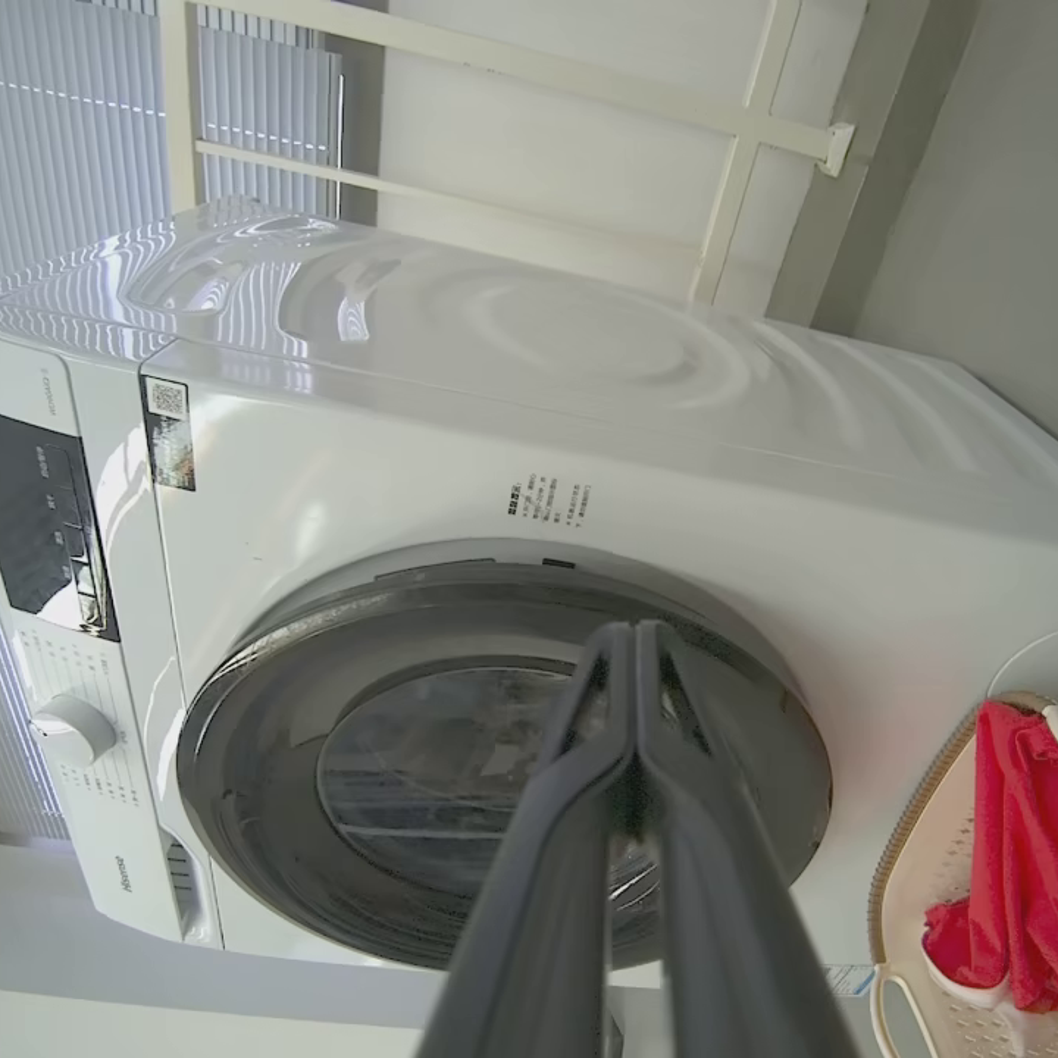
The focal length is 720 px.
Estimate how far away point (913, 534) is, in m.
0.436
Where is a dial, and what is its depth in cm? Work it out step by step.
Location: (74, 729)
Edge pixels: (45, 705), (95, 756)
Size in pixels = √((95 - 45)² + (756 - 705)²) = 71 px
Real size ≈ 5.2 cm
Distance from the camera = focal length × real size / size in pixels = 720 × 5.2 / 71 = 52.7 cm
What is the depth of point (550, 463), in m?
0.409
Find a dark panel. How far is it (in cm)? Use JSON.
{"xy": [31, 516], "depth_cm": 44.1}
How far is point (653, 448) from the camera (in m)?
0.427
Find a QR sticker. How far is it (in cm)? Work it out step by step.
Location: (168, 431)
Edge pixels: (162, 378), (174, 488)
Size in pixels = √((174 - 162)² + (488 - 378)²) = 111 px
Real size ≈ 6.4 cm
Distance from the camera = focal length × real size / size in pixels = 720 × 6.4 / 111 = 41.5 cm
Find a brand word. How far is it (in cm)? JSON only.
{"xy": [121, 869], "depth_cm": 64.0}
